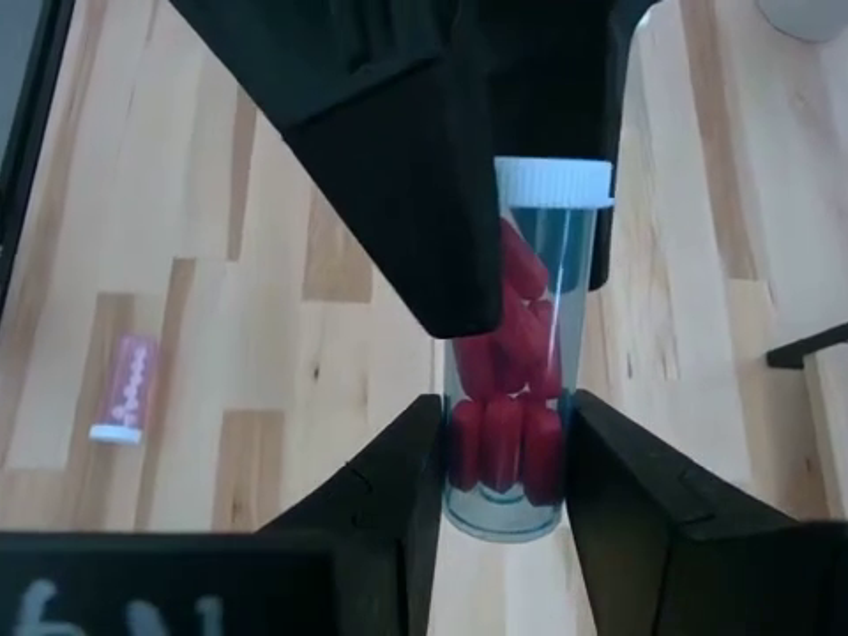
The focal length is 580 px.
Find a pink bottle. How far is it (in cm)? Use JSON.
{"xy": [122, 417], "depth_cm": 34.0}
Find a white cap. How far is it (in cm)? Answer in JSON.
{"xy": [566, 184], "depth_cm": 8.8}
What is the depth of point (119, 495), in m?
0.34
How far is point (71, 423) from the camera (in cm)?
34.5
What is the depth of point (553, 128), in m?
0.12
